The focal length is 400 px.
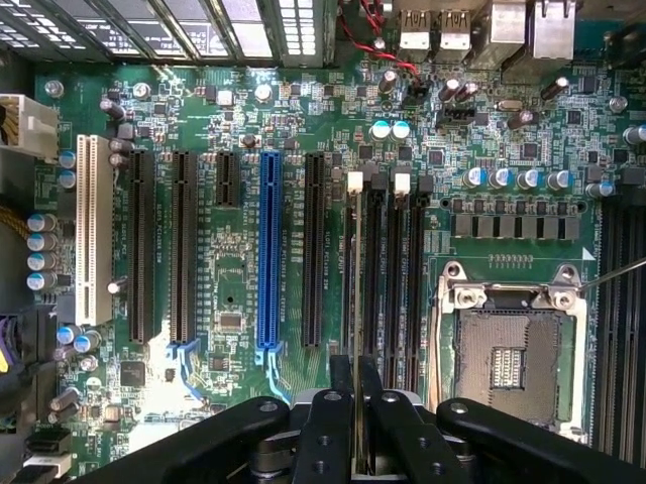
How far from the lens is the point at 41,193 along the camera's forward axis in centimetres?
18.9

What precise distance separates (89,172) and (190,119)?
51 millimetres

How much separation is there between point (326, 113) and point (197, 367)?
13.8 centimetres

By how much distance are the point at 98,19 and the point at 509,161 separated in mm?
188

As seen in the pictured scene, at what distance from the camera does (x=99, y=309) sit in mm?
179

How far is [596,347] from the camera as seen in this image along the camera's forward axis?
192mm

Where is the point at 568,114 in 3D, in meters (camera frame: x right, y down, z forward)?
(0.118, -0.063, 0.188)

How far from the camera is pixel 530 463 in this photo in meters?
0.083

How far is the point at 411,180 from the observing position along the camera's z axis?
0.189 metres

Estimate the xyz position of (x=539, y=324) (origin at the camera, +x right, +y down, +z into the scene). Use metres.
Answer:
(0.105, 0.037, 0.190)

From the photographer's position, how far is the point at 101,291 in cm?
18.0

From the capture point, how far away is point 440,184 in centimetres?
19.0

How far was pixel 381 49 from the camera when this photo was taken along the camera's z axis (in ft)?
0.582

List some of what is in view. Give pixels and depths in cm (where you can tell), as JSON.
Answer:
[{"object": "ram", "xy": [355, 333]}, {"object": "processor socket", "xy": [509, 347], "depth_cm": 19.0}, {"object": "motherboard", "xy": [232, 293], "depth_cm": 19.2}]

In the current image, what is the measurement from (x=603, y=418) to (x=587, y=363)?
0.092 ft
